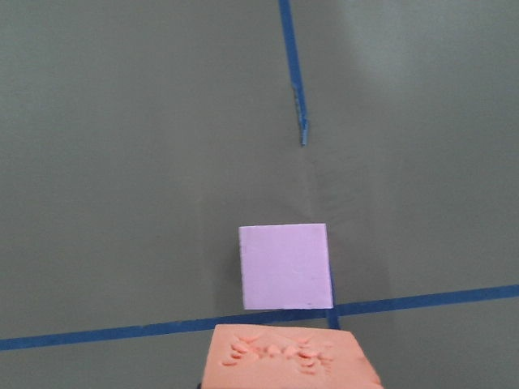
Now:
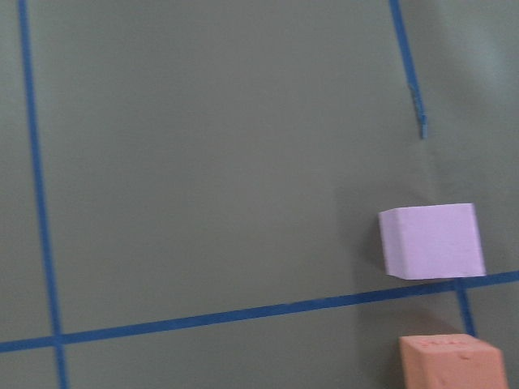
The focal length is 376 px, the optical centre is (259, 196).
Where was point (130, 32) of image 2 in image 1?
[30, 36]
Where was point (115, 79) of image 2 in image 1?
[14, 87]
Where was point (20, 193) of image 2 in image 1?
out of view
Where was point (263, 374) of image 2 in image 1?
out of view
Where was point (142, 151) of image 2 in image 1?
[41, 162]
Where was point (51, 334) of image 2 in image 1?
out of view
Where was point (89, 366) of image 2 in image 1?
out of view
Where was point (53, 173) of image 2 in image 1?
out of view
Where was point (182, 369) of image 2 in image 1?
out of view
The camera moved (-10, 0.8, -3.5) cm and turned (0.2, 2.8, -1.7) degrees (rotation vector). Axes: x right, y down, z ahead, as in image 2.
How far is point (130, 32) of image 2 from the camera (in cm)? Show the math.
In image 1: (30, 36)
Lens distortion: small
Without the rotation = (30, 36) rotated by (-0.2, -2.8, 1.7) degrees = (9, 25)
Shift in x = 9 - 130 = -121 px
Pixels from centre = 9 - 259 = -250 px
Depth = (focal length * move right - pixels from centre * move ahead) / shift = (376 * (-10) - (-250) * (-3.5)) / (-121) = (-3760 - 875) / (-121) = -4635 / (-121) = 38.3 cm
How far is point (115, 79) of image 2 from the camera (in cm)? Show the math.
In image 1: (14, 87)
Lens distortion: small
Without the rotation = (14, 87) rotated by (-0.2, -2.8, 1.7) degrees = (-9, 77)
Shift in x = -9 - 115 = -124 px
Pixels from centre = -9 - 259 = -268 px
Depth = (focal length * move right - pixels from centre * move ahead) / shift = (376 * (-10) - (-268) * (-3.5)) / (-124) = (-3760 - 938) / (-124) = -4698 / (-124) = 37.9 cm
